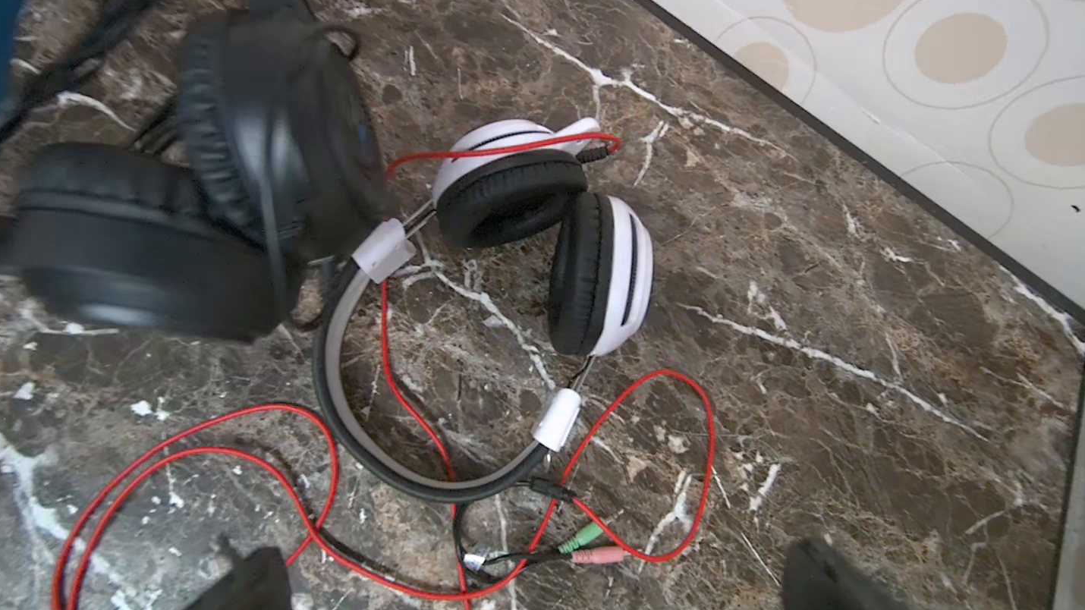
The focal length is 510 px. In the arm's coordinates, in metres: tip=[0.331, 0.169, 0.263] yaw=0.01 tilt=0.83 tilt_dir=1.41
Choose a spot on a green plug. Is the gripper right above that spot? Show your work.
Green plug: pixel (589, 534)
Where the gripper would land: (465, 506)
Offset right in the image: about 0.082 m
Offset up in the image: about -0.019 m
Image right, in the arm's axes = (cos(yaw), sin(yaw)) = (cos(0.01), sin(0.01)) = (1.000, 0.010)
Image up, in the arm's axes = (-sin(yaw), cos(yaw)) = (-0.010, 1.000)
Move = offset right * image right + offset up * image up = 0.082 * (1.000, 0.010) + (-0.019) * (-0.010, 1.000) = (0.082, -0.018) m
Goal = tip + move = (0.331, 0.169) + (0.082, -0.018) = (0.413, 0.151) m
Length of the move = sqrt(0.082^2 + (-0.018)^2) = 0.084 m
Lined up (within 0.02 m)? 0.084 >= 0.02, so no
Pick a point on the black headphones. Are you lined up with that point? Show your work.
Black headphones: pixel (498, 196)
Where the gripper would land: (465, 506)
Offset right in the image: about 0.009 m
Offset up in the image: about 0.157 m
Image right, in the arm's axes = (cos(yaw), sin(yaw)) = (cos(0.01), sin(0.01)) = (1.000, 0.010)
Image up, in the arm's axes = (-sin(yaw), cos(yaw)) = (-0.010, 1.000)
Move = offset right * image right + offset up * image up = 0.009 * (1.000, 0.010) + 0.157 * (-0.010, 1.000) = (0.007, 0.157) m
Goal = tip + move = (0.331, 0.169) + (0.007, 0.157) = (0.338, 0.326) m
Length of the move = sqrt(0.007^2 + 0.157^2) = 0.157 m
Lined up (within 0.02 m)? 0.157 >= 0.02, so no
